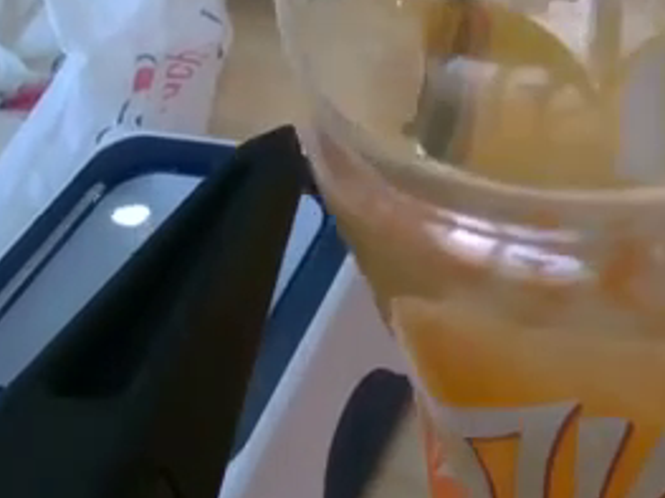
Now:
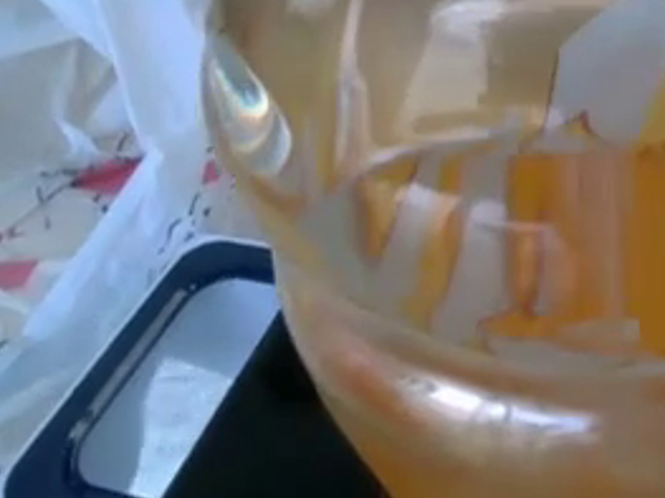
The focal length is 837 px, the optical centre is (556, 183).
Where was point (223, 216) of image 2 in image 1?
[156, 127]
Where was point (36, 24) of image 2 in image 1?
out of view
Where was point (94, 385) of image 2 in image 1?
out of view
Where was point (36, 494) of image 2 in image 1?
out of view
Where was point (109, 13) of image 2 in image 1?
out of view
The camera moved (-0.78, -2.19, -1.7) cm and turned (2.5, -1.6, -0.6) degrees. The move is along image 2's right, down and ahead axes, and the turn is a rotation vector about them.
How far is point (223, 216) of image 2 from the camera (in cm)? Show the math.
Same point in image 1: (156, 127)
Lens distortion: small
With the camera's turn undone = (156, 127) rotated by (-2.5, 1.6, 0.6) degrees = (186, 160)
Shift in y = 160 - 216 = -56 px
Pixels from centre = 160 - 183 = -23 px
Depth = (focal length · move down - pixels from centre · move ahead) / shift = (837 · (-2.19) - (-23) · (-1.7)) / (-56) = (-1833.03 - 39.1) / (-56) = -1872.13 / (-56) = 33.4 cm
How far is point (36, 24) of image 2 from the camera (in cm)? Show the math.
Same point in image 1: out of view, so can't triangulate
Estimated depth ≈ 43.1 cm
